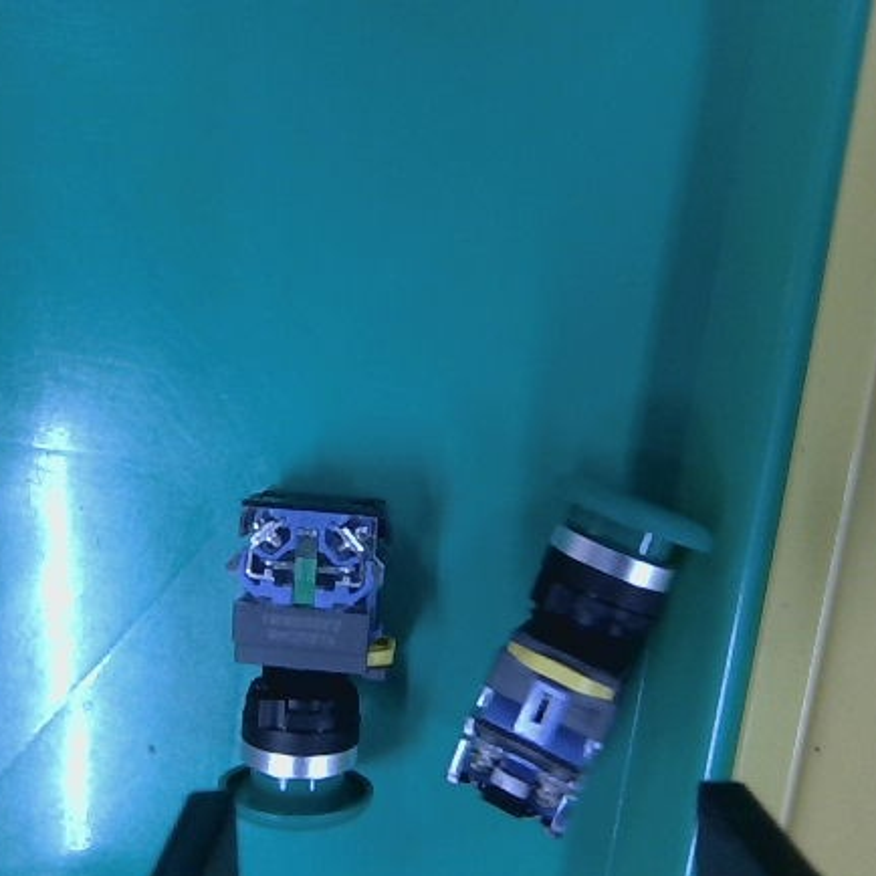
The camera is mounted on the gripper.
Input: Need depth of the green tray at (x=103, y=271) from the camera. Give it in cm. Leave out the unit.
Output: 24.1
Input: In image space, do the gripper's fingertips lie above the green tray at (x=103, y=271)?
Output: no
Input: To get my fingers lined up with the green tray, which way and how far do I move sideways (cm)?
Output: 8.6 to the left
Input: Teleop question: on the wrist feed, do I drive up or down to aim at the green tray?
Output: up
